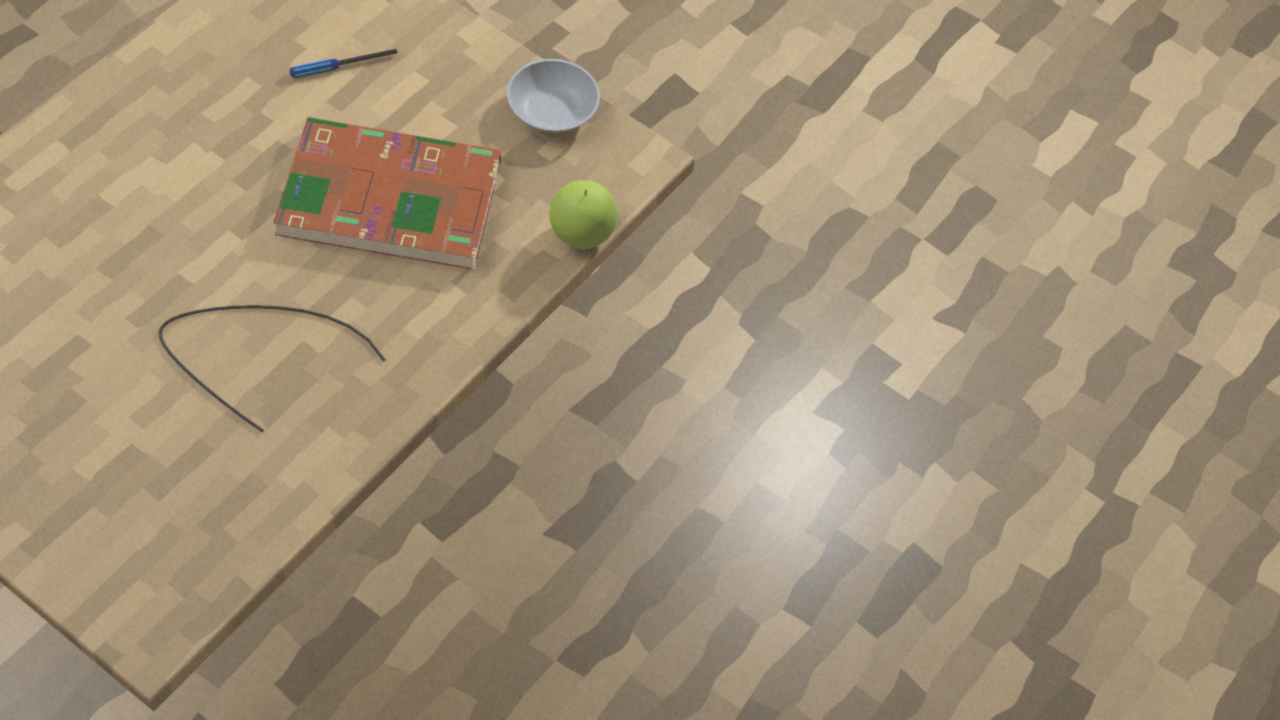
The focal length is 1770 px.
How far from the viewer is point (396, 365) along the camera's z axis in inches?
77.31

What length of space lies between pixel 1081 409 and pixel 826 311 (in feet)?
1.517

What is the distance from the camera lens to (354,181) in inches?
81.18

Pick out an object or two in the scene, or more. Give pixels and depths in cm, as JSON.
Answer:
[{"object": "screwdriver", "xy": [332, 64], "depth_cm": 216.8}]

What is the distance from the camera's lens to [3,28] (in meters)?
3.248

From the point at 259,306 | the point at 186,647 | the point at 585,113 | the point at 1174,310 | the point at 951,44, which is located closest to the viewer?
the point at 186,647

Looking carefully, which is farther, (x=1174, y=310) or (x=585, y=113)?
(x=1174, y=310)

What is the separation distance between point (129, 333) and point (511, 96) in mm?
537

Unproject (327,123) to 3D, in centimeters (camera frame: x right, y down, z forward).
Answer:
(-37.1, -28.1, 210.4)

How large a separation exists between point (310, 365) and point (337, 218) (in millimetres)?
186

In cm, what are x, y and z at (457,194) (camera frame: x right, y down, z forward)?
(-21.3, -19.3, 206.5)

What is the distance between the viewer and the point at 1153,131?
3.354 m

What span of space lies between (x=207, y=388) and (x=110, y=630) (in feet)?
0.950

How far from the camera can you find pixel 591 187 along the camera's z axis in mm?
2028

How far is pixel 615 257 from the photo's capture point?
10.150ft

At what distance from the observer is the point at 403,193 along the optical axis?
6.755ft

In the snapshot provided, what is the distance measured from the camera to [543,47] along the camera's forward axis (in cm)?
333.5

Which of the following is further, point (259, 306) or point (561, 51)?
point (561, 51)
